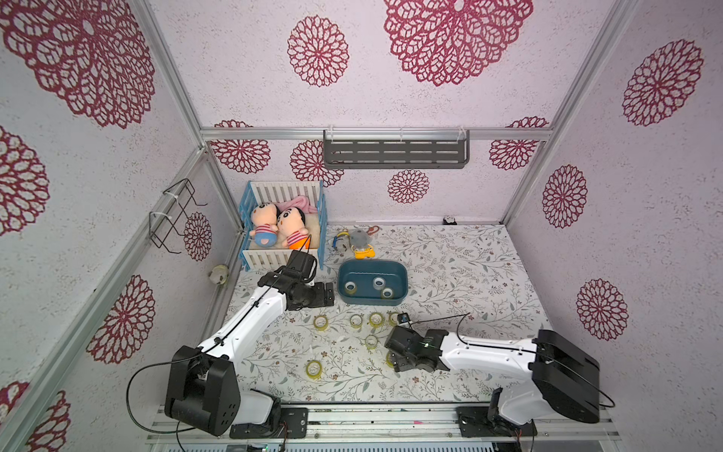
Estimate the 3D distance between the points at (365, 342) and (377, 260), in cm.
35.0
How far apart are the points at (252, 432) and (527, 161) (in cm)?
127.7
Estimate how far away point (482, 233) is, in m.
1.216
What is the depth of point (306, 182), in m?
1.111
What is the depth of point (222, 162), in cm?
105.0
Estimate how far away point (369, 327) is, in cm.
93.5
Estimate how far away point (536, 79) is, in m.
0.846
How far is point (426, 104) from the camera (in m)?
0.898
